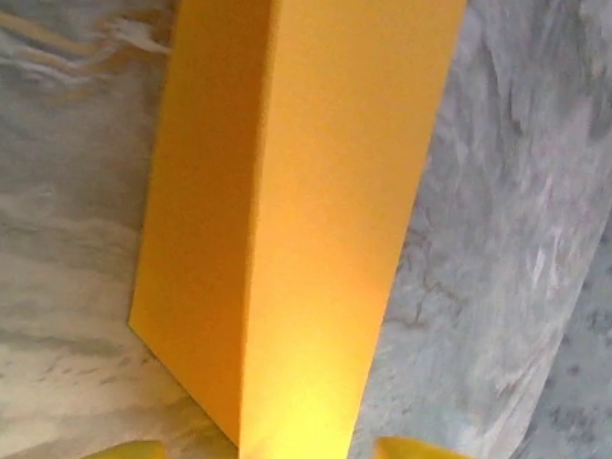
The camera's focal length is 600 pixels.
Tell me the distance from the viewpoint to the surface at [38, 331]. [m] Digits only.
0.086
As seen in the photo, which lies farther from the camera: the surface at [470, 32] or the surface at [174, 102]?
surface at [470, 32]
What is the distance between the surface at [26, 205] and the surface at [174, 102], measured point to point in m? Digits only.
0.026
